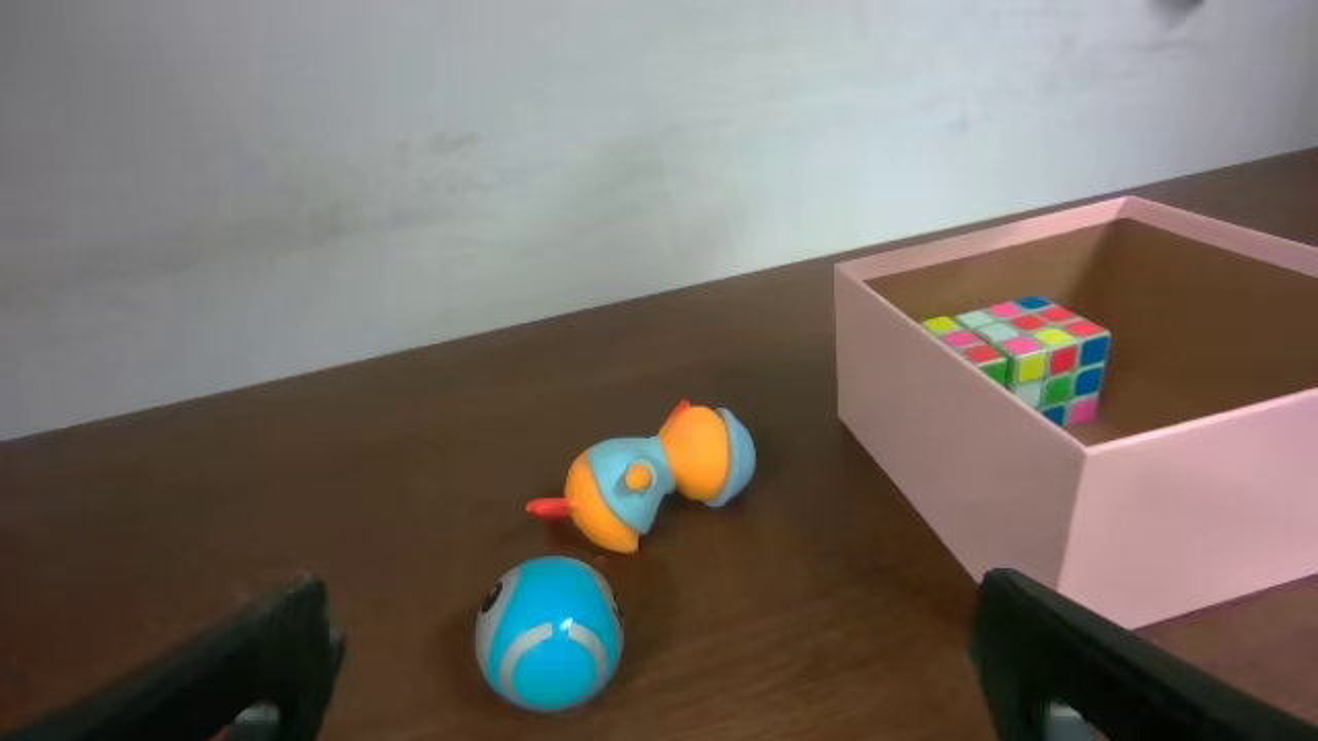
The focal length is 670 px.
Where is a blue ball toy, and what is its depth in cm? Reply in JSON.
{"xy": [546, 624], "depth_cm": 24.9}
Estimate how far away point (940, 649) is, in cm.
27.2
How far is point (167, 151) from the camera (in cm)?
50.7
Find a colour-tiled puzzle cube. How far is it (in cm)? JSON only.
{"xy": [1026, 340], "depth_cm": 35.4}
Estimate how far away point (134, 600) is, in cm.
37.9
